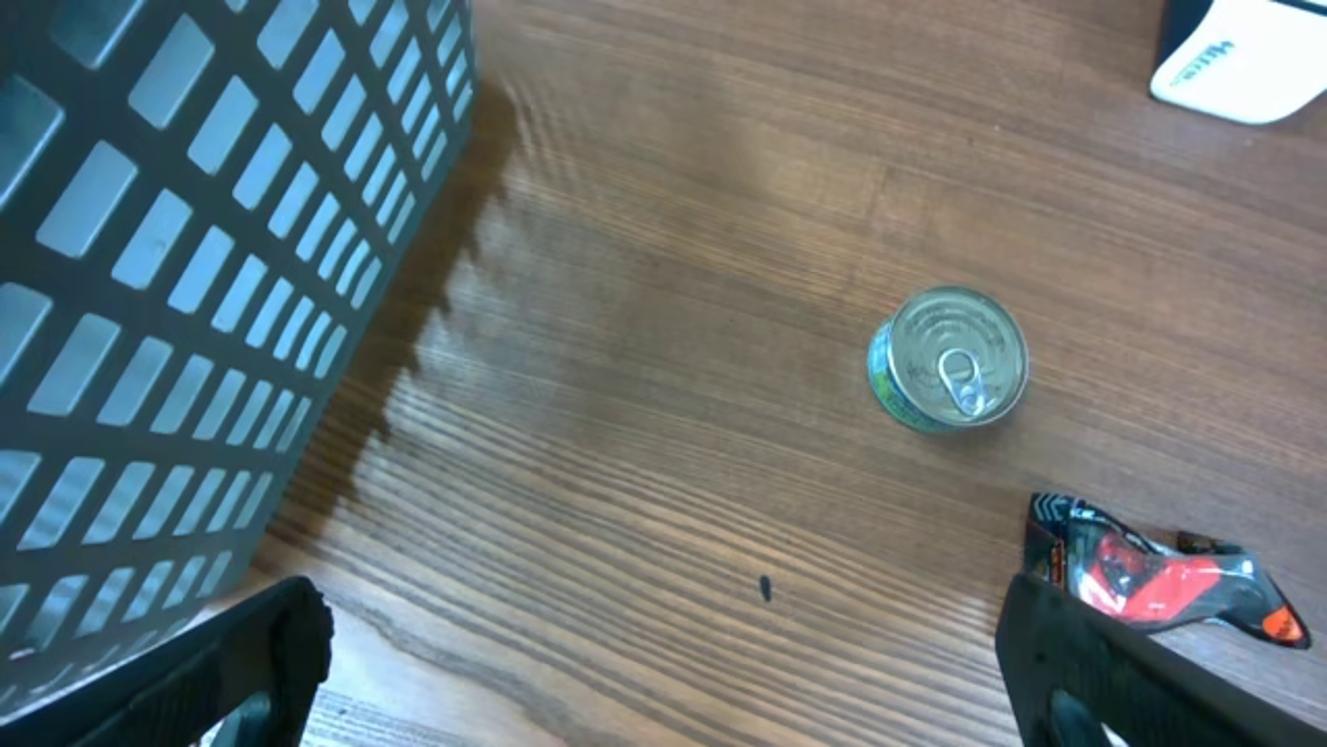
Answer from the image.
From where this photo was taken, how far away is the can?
34.5 cm
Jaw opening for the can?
7.9 cm
